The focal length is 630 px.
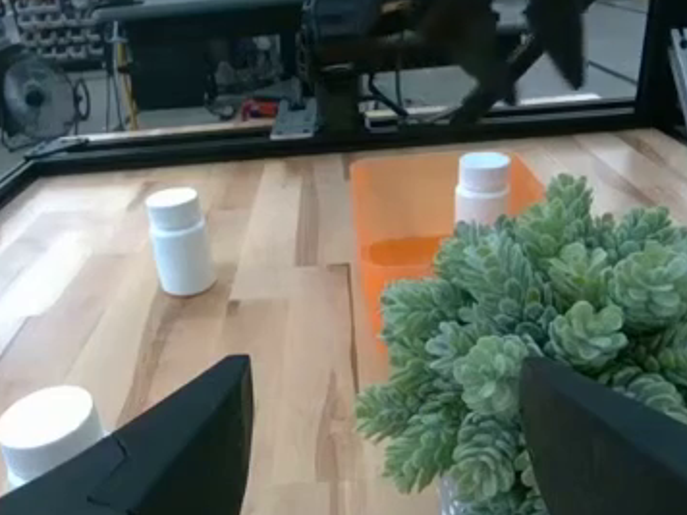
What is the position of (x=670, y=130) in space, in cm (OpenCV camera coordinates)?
(37.9, -14.7, 73.2)

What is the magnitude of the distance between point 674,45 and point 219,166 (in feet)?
1.682

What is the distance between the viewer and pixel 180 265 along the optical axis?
0.448 meters

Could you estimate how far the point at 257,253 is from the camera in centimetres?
50.6

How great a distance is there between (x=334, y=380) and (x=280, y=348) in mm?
51

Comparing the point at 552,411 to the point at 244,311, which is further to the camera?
the point at 244,311

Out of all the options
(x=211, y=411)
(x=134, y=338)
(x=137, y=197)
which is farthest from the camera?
(x=137, y=197)

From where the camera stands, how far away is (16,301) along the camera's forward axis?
471mm

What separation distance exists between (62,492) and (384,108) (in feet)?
2.415

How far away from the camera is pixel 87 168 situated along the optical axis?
0.704 m

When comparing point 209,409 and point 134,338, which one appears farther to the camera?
point 134,338

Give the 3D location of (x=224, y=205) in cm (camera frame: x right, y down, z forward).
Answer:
(-11.1, -4.8, 58.4)

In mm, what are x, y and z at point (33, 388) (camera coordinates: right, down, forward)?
(-193, 82, 382)

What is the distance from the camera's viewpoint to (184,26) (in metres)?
0.894

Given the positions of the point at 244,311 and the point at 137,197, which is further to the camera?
the point at 137,197

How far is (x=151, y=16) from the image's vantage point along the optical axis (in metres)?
0.893

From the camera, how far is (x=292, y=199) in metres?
0.583

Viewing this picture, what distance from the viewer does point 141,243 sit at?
537 millimetres

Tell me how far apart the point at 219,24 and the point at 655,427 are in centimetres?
91.1

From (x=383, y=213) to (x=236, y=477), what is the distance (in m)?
0.383

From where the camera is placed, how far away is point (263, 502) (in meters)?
0.295

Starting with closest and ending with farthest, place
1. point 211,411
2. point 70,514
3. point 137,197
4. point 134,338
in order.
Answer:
point 70,514
point 211,411
point 134,338
point 137,197

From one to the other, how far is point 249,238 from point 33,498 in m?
0.474
